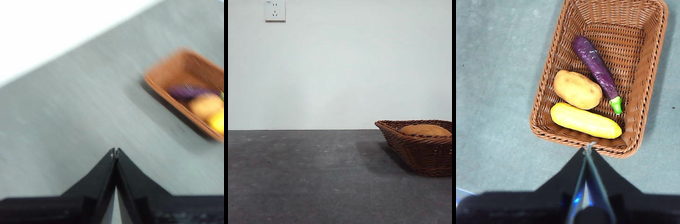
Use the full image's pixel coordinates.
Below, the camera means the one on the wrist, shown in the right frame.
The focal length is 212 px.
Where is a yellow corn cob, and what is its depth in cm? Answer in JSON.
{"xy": [585, 120], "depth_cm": 36.5}
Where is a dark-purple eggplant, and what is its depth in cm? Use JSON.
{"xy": [595, 64], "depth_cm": 38.1}
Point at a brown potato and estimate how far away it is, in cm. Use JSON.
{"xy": [577, 90], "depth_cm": 35.8}
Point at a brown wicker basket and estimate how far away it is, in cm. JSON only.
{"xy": [644, 88], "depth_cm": 35.3}
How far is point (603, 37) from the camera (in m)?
0.439
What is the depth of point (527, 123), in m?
0.433
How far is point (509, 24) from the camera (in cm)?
48.3
